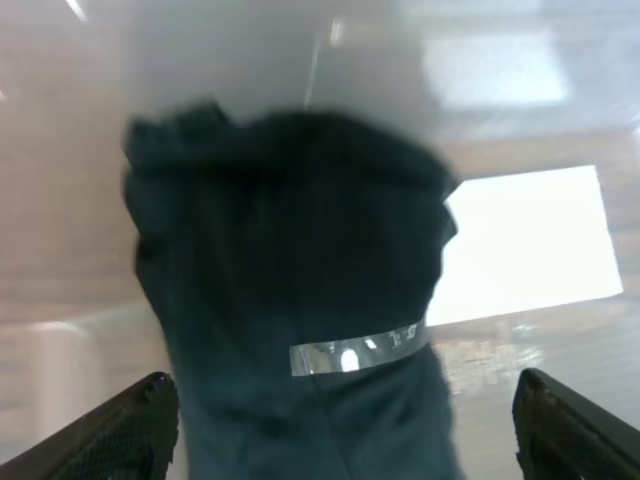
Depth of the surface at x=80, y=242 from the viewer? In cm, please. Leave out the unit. 21.3
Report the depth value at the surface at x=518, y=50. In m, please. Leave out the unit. 0.239
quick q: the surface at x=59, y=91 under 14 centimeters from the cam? No.
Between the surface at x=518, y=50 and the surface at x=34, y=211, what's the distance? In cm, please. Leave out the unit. 26.8
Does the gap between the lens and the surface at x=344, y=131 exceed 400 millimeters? No.
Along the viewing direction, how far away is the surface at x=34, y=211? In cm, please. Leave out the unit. 21.3
